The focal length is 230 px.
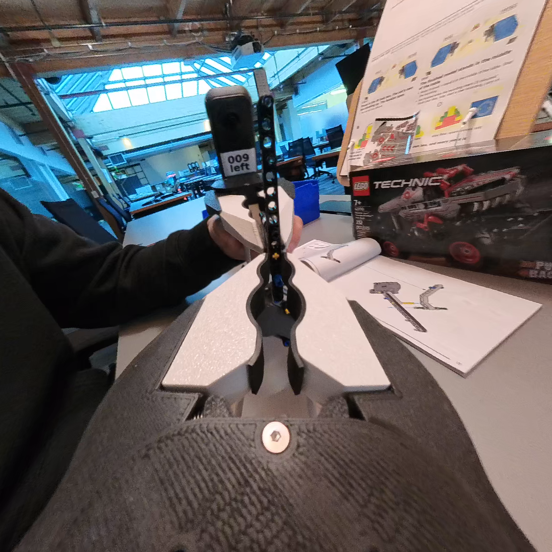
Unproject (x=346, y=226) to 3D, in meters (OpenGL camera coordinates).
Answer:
(0.172, 0.120, -0.561)

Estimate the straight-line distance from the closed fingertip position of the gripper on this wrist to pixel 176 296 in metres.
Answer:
0.29

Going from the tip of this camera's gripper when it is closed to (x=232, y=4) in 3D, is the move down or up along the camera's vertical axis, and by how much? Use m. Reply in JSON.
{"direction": "up", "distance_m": 4.906}

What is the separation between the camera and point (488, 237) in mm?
272

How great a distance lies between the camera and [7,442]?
8.09 inches

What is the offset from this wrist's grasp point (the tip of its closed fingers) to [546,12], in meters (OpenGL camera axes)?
(0.326, 0.304, -0.127)

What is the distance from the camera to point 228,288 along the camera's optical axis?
0.333ft

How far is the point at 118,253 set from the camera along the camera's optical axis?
0.37 metres

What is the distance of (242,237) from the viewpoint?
175 millimetres

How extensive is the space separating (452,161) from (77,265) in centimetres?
51.2

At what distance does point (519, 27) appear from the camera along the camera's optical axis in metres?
0.30

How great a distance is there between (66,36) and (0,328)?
5.91m

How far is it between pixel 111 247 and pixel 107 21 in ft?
19.06

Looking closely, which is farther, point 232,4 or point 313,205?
point 232,4

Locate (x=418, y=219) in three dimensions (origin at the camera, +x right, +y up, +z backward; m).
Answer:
(0.197, 0.078, -0.322)

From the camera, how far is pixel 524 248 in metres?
0.25

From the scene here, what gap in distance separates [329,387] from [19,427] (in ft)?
1.04

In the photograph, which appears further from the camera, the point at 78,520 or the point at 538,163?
the point at 538,163

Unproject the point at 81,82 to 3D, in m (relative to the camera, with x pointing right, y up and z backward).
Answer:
(-3.803, 3.775, -4.528)

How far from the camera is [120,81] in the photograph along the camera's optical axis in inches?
191.32

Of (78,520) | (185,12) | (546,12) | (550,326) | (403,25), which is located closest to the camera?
(78,520)

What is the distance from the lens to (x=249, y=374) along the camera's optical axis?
0.07 metres

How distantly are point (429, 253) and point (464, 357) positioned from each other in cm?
17.6

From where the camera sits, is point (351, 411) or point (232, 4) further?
point (232, 4)

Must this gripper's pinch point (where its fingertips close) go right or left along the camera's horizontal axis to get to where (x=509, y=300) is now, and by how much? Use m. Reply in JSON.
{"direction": "right", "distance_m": 0.245}

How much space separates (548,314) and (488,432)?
0.15 m

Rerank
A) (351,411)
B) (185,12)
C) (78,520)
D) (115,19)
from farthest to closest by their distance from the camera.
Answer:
(185,12)
(115,19)
(351,411)
(78,520)
